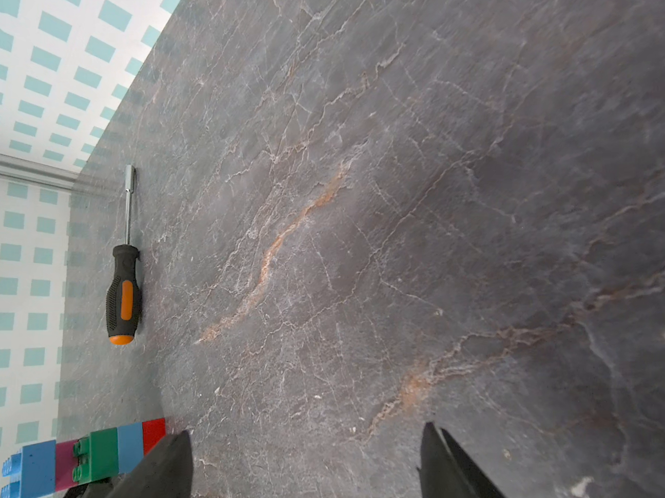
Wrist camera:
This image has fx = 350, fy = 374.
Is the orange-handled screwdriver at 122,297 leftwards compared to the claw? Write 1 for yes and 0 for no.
1
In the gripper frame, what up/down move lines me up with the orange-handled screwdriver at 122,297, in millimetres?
96 down
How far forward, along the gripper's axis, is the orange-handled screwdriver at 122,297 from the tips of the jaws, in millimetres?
235
